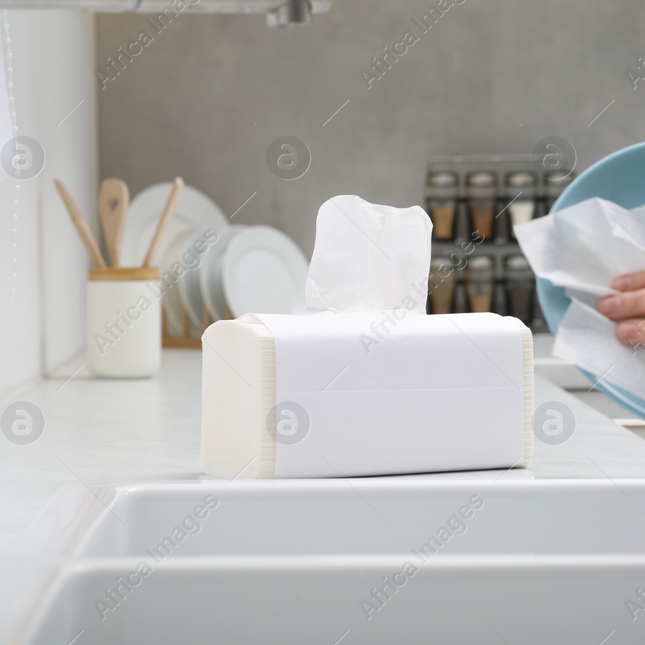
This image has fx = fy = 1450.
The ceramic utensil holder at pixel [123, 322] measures 0.08 metres across.
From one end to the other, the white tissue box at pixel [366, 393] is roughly 0.23 metres.
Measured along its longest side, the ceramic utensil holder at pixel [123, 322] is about 0.12 metres.
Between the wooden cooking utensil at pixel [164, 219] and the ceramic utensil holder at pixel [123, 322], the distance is 0.15 metres.
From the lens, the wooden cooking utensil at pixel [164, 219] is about 1.67 metres away.
